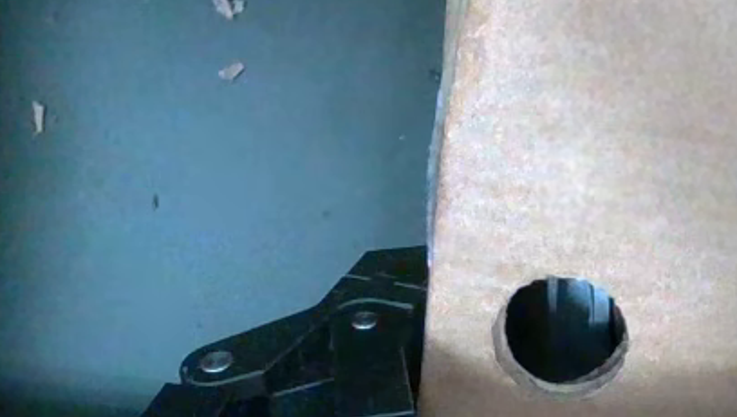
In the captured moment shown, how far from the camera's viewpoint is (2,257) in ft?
0.850

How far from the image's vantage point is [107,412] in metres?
0.264

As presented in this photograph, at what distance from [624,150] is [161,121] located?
167 millimetres

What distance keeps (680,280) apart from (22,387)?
221 mm

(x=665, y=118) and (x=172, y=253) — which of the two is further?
(x=172, y=253)

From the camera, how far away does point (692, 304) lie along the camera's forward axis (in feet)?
0.366

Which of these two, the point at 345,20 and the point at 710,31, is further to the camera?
the point at 345,20

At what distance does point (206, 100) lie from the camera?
24.2 cm

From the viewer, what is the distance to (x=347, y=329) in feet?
0.387

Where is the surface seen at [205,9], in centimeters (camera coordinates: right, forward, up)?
(-4.6, 23.8, 5.7)

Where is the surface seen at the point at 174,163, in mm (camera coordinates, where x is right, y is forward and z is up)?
(-56, 247, 13)

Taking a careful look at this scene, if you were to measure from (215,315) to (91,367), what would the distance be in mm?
42

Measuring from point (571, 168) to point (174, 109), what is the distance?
0.522 ft

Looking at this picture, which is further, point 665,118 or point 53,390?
point 53,390

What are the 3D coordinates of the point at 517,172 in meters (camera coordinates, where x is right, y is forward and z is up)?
(0.022, 0.113, 0.005)

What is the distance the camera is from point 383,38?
234 millimetres

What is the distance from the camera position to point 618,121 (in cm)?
10.9

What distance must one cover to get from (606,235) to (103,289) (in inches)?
7.29

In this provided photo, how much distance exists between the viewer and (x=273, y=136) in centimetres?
24.3

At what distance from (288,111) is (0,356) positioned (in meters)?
0.119

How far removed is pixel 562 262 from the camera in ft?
0.374
